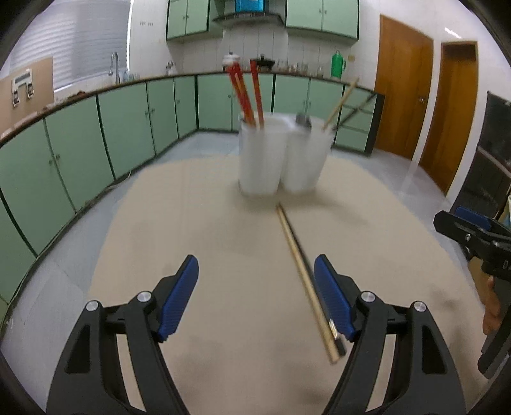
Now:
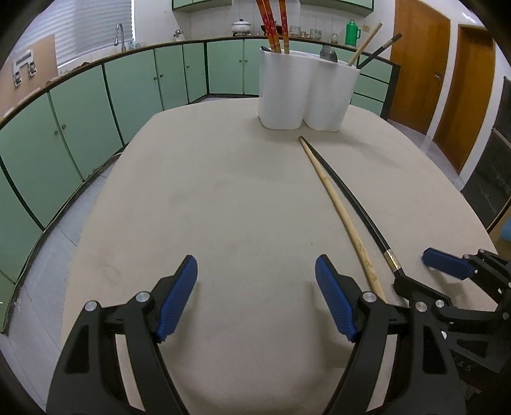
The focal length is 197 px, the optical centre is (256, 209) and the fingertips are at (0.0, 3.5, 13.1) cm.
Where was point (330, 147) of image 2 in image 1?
[304, 213]
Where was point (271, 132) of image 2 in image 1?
[249, 200]
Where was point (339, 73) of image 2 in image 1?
[314, 141]
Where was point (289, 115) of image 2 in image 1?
[266, 183]
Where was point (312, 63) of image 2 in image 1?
[287, 135]
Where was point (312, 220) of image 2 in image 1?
[281, 294]
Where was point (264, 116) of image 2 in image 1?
[244, 182]
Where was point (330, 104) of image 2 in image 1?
[305, 169]
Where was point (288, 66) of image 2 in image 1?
[263, 141]
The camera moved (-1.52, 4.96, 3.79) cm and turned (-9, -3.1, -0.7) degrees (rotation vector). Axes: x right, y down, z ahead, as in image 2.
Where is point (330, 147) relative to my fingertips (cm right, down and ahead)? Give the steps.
Same point in image 1: (304, 213)
Lens distortion: too large to triangulate
Depth: about 25.5 cm
Right of the camera: about 10.4 cm
Down from the camera: about -8.8 cm
Offset = (right, down, depth) - fingertips = (10.4, -8.8, 25.5) - (0.0, 3.5, 13.1) = (10.4, -12.3, 12.4) cm
Would closing now pinch that exact spot? no
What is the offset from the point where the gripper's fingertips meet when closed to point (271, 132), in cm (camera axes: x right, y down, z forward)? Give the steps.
Same point in image 1: (249, 200)
Lens distortion: too large to triangulate
Depth: about 27.6 cm
Right of the camera: about 2.2 cm
Down from the camera: about -11.4 cm
Offset = (right, down, depth) - fingertips = (2.2, -11.4, 27.6) - (0.0, 3.5, 13.1) = (2.2, -14.9, 14.5) cm
Would closing now pinch that exact spot? no
